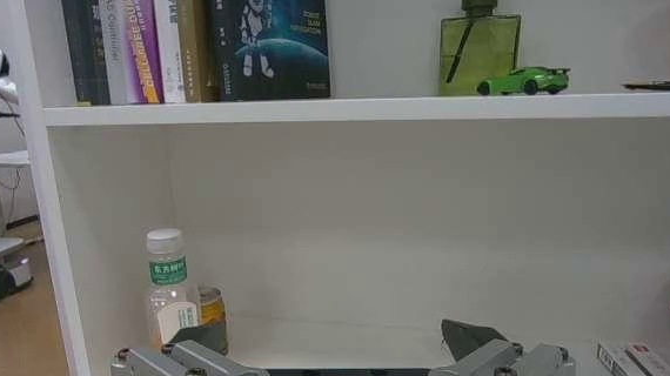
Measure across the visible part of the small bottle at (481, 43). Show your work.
Actual size ~ 8.7 cm
Opposite edges: (441, 43), (517, 43)
Size in the image = 517 - 441 = 76 px
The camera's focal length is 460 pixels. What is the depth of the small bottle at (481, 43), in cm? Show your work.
Distance = focal length * actual size / size in the image = 460 * 8.7 / 76 = 52.7 cm
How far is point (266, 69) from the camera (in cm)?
50.7
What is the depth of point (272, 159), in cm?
68.0
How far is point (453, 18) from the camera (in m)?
0.58
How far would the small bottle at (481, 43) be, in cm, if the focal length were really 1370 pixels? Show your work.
Distance = focal length * actual size / size in the image = 1370 * 8.7 / 76 = 156.8 cm
